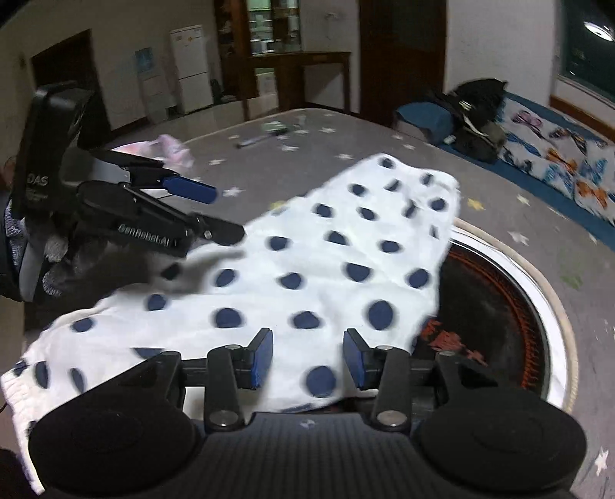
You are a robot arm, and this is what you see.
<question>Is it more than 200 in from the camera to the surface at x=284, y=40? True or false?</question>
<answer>false</answer>
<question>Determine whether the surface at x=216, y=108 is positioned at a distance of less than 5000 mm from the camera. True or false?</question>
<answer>true</answer>
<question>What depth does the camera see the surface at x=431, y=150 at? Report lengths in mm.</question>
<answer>447 mm</answer>
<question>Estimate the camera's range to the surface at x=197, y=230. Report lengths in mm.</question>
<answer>185 mm</answer>
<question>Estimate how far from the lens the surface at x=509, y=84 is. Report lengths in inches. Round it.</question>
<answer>49 in</answer>
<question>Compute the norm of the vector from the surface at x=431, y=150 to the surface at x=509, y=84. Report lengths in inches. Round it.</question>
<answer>67 in</answer>
